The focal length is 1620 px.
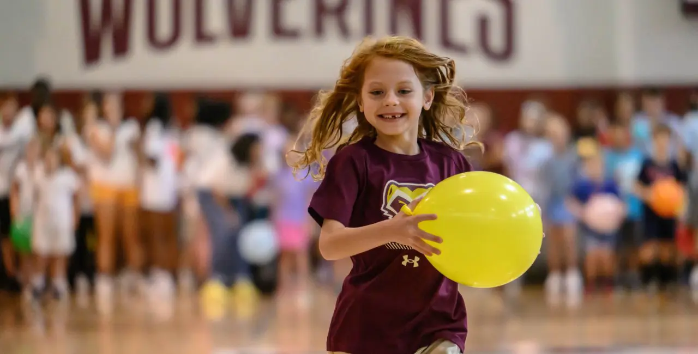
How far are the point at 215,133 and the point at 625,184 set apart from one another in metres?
4.14

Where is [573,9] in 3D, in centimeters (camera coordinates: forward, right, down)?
(2028, 281, -210)

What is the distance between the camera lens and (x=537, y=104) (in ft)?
61.2

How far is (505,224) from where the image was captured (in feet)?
14.3

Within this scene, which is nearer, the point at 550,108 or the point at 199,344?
the point at 199,344

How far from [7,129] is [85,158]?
83 centimetres

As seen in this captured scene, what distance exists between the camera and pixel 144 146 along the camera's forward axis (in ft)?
53.3

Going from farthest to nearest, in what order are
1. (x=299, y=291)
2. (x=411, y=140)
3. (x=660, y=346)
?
(x=299, y=291) > (x=660, y=346) > (x=411, y=140)

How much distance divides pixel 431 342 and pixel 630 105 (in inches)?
522

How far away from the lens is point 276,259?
16.6m

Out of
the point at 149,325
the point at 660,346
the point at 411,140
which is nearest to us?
the point at 411,140

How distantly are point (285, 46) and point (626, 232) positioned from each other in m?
5.47

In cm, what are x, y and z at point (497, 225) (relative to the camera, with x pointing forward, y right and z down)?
(436, 40, 13)

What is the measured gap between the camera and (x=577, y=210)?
1606 centimetres

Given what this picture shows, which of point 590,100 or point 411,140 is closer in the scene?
point 411,140

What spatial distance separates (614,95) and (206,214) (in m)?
6.04

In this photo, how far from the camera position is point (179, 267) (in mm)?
17609

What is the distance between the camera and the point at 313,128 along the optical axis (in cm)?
526

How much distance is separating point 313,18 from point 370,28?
2.39ft

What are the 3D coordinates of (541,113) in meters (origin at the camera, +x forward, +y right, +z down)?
(17.86, 2.12, -0.70)

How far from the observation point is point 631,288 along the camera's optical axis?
15.9 meters

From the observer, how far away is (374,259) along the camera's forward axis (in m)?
4.66

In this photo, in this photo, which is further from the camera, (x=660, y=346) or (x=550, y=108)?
(x=550, y=108)
